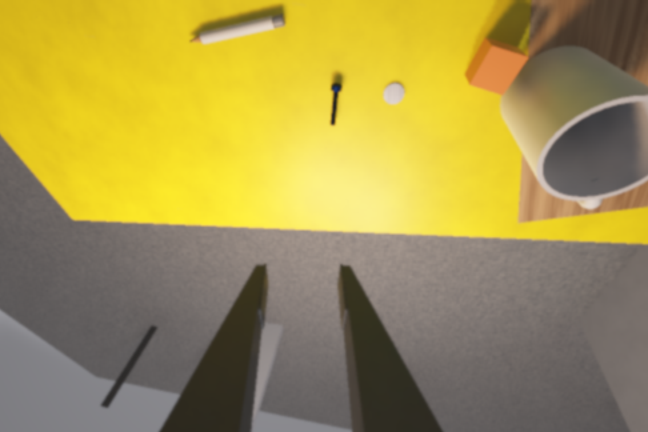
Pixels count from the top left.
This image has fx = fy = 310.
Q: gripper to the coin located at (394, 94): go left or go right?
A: right
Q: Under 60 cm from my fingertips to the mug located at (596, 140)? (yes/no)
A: yes
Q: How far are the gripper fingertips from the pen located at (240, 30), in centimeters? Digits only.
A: 25
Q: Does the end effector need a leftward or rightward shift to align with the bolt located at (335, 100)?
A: right
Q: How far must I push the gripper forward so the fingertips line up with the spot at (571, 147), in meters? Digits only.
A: 0.15
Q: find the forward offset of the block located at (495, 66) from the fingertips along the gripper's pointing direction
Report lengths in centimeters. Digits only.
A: 18
